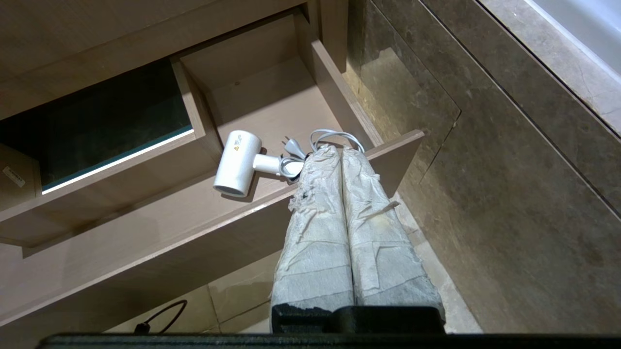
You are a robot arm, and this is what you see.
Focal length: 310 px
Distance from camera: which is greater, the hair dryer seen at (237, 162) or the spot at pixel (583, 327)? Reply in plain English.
The hair dryer seen at (237, 162) is further.
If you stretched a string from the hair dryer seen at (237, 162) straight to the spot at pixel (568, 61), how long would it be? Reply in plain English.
I'd say 0.465 m.
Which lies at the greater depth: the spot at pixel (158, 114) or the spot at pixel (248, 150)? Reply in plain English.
Probably the spot at pixel (158, 114).
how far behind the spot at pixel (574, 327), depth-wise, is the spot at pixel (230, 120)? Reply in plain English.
Looks like 0.255 m.
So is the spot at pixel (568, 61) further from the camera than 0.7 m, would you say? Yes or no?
no
